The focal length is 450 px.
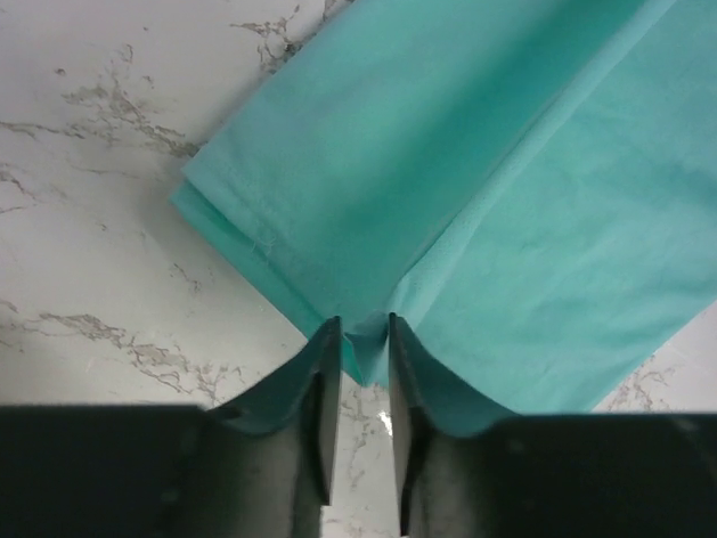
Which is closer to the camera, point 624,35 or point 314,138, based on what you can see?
point 314,138

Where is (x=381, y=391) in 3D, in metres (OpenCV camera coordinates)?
(0.014, 0.073, 0.267)

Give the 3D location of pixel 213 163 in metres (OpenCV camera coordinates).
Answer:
(-0.063, -0.046, 0.195)

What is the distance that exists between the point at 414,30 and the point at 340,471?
0.825 ft

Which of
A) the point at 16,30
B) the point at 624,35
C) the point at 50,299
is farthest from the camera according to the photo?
the point at 624,35

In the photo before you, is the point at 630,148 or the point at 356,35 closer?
the point at 356,35

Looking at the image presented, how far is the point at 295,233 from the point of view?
0.213 m

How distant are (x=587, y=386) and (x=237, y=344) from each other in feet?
0.814

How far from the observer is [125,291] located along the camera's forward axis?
0.207 m

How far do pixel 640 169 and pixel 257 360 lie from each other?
0.829 feet

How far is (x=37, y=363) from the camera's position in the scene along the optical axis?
0.678ft

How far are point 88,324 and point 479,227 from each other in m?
0.203

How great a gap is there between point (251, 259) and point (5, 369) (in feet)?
0.398

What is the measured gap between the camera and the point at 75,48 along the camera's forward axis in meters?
0.172

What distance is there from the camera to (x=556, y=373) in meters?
0.303

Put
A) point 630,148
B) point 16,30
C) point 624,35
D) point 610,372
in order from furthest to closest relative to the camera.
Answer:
point 610,372 > point 630,148 > point 624,35 > point 16,30

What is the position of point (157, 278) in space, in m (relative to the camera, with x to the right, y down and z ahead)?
(-0.093, 0.004, 0.209)

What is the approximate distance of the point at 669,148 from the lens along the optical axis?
0.880ft

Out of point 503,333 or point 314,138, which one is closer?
point 314,138

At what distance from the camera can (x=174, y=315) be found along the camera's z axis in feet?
0.713

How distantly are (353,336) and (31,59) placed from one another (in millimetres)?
160

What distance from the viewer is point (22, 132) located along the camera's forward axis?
0.176m

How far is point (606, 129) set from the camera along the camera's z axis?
25.5 centimetres
